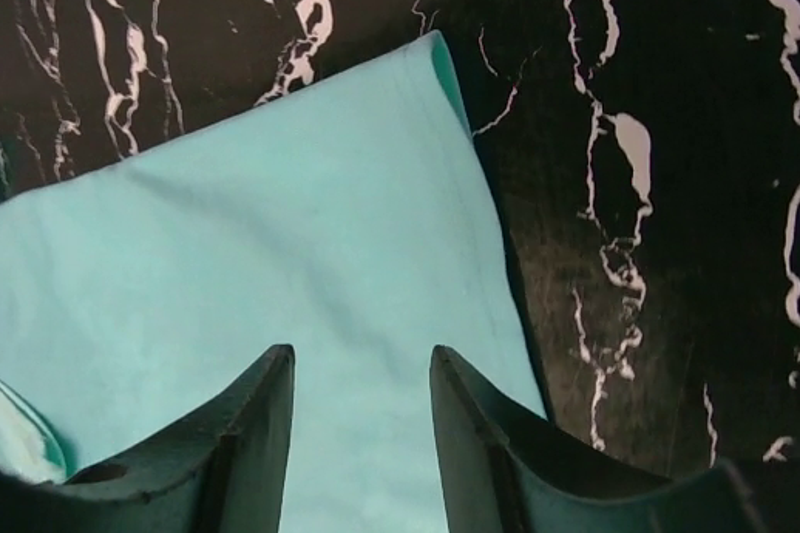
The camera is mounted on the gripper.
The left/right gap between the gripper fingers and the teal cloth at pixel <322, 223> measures 1.7 cm left.
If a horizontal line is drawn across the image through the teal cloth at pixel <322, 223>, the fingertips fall below it.
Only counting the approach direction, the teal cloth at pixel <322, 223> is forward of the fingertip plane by 9.6 cm.
